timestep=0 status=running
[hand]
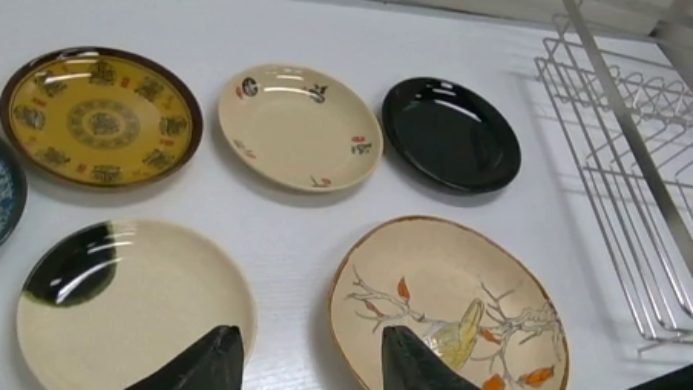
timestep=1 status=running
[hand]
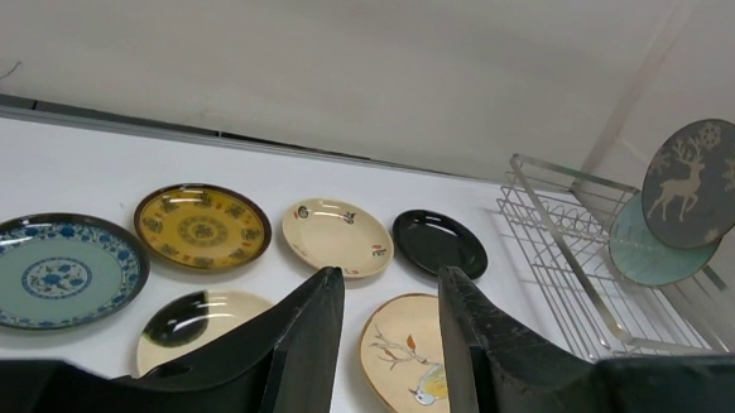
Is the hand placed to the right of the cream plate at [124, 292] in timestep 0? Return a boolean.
true
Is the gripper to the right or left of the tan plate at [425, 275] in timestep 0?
left
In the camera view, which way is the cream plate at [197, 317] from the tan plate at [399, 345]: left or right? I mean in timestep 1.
left
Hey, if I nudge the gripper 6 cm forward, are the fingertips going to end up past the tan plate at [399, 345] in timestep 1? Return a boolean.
false
